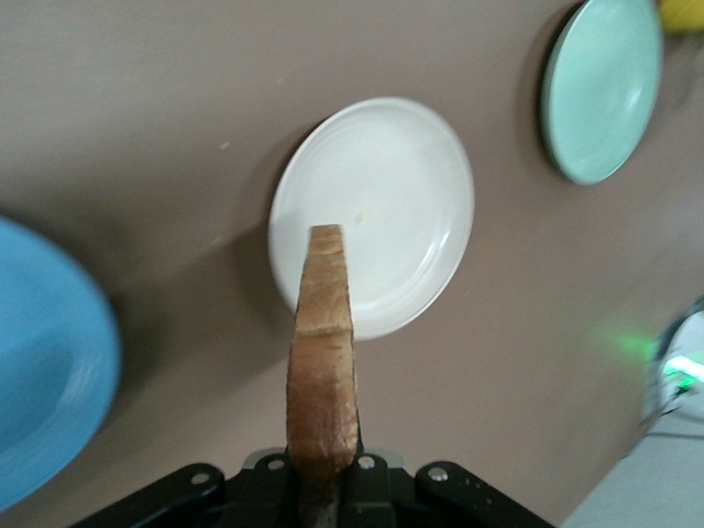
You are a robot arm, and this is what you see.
Q: depth from camera for the slice at (321, 364)
A: About 4.5 inches.
Q: Which one's further back, the beige plate at (374, 210) or the point at (350, 424)?
A: The beige plate at (374, 210).
Q: How far away from the viewer does the point at (683, 293) sit?
A: About 32.1 inches.
